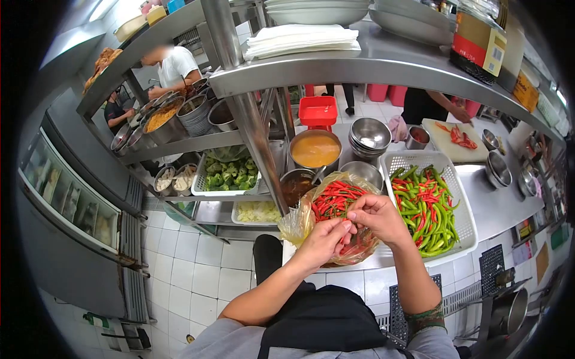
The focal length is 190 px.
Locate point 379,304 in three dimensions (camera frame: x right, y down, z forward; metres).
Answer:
(0.632, 0.976, 1.117)

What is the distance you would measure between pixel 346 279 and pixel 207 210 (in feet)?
3.537

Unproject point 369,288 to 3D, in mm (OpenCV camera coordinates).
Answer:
(533, 817, 1158)

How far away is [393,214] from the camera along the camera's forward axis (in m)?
0.293

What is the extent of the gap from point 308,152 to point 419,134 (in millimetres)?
551

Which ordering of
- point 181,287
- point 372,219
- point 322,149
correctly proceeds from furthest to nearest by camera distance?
point 181,287
point 322,149
point 372,219

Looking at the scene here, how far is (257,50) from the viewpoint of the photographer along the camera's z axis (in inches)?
6.83

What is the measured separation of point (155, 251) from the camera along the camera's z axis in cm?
137.2

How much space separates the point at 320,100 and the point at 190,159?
28.50 inches

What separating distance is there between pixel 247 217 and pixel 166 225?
50.20 inches

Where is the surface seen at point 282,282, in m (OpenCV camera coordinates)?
(-0.032, 0.188, 0.307)

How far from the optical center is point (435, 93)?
2.329 feet

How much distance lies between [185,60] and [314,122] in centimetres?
86.6

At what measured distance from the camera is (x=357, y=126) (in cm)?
70.1

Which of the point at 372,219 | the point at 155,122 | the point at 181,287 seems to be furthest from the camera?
the point at 181,287

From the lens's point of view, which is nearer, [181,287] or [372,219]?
[372,219]

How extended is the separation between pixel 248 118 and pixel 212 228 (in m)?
1.195

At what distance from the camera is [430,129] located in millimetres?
775

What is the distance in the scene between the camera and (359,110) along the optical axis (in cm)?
216.5

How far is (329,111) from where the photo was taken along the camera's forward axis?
0.711 meters

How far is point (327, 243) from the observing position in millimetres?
304

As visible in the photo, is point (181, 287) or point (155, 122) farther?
point (181, 287)
